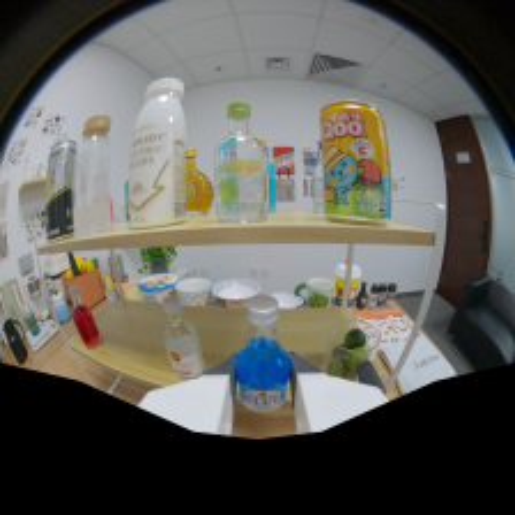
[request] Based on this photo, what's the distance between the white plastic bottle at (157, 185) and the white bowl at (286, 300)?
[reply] 55.8 cm.
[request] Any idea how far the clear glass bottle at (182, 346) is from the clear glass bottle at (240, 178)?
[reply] 16.2 cm.
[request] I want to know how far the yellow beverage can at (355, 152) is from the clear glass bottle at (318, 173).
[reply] 11.7 cm.
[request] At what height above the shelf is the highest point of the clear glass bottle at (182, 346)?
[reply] 9.9 cm.
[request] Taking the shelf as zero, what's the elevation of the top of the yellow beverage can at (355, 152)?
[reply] 25.8 cm.
